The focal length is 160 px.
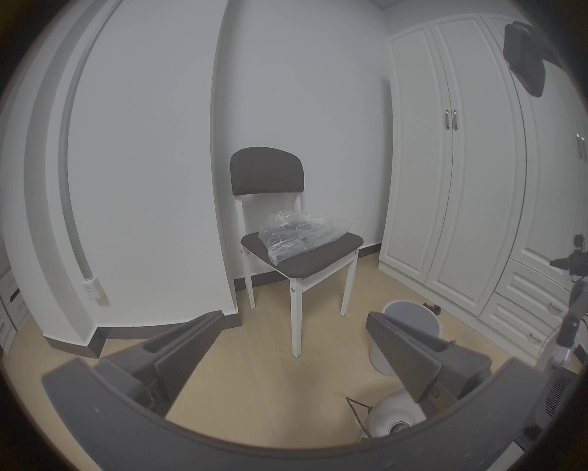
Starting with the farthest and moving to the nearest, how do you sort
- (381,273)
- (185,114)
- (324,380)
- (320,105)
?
(381,273) → (320,105) → (324,380) → (185,114)

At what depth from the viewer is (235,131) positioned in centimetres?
68.0

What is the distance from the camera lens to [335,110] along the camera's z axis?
2.773 ft

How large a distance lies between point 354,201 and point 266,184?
73.9 centimetres

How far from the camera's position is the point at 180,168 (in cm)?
42.1

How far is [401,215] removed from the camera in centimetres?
91.2

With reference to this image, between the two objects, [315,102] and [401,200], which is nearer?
[315,102]

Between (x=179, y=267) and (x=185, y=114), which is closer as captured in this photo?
(x=185, y=114)

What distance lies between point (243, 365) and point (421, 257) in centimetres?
110.5

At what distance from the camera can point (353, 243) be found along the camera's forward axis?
57.7cm

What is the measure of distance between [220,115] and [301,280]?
0.83 m

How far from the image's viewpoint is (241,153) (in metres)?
0.57

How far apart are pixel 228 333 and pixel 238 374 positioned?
21.8cm

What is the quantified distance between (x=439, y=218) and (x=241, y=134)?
1.15 m

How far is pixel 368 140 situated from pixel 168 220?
1.32 meters

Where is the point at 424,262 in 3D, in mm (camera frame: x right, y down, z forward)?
(804, 163, 798)

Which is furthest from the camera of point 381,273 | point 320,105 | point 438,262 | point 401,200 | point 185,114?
point 381,273

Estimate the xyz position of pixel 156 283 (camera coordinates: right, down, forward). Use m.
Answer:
(-0.533, 0.184, 0.482)

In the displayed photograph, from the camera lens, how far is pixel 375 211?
1268mm

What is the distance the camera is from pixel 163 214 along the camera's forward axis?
17.24 inches

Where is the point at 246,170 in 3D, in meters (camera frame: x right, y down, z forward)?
(-0.189, -0.261, 0.596)

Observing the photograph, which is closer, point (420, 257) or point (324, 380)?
point (324, 380)

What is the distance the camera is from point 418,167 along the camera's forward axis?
29.14 inches
